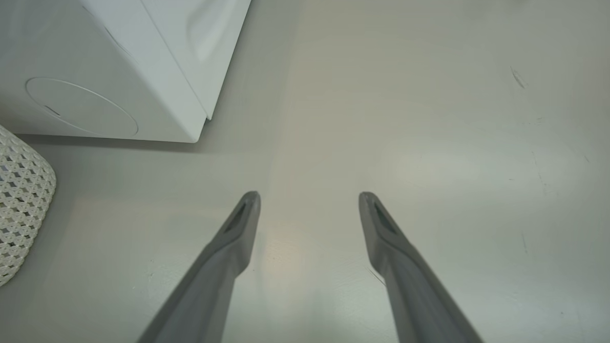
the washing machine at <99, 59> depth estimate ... 21.7 centimetres.
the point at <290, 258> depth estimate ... 28.0 centimetres.
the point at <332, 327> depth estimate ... 24.3 centimetres.
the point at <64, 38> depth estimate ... 19.9 centimetres.
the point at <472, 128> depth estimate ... 36.7 centimetres.
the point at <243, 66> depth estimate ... 45.2 centimetres.
